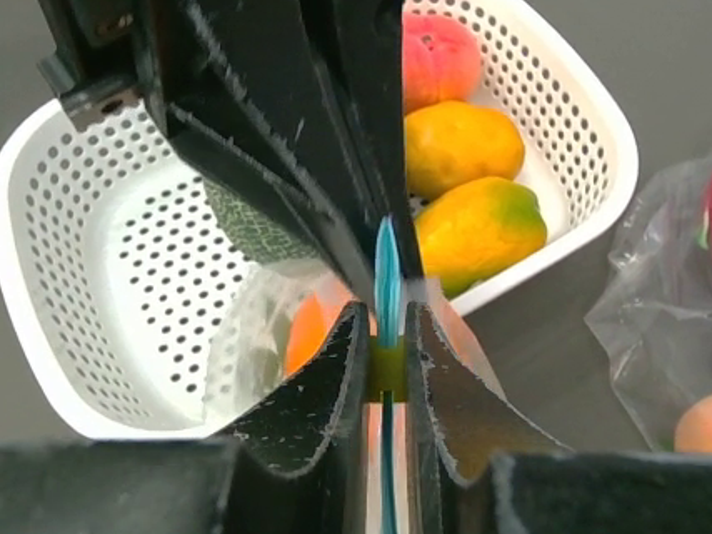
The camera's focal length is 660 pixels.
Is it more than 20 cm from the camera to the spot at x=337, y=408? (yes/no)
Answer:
No.
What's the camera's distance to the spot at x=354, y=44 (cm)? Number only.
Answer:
12.7
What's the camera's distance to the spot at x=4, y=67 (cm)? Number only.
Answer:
53.5
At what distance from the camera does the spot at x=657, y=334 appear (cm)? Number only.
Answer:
38.2
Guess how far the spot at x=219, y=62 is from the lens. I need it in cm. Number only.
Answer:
11.3
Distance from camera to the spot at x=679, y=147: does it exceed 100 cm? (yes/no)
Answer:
No.
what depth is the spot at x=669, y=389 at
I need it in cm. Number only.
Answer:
37.5
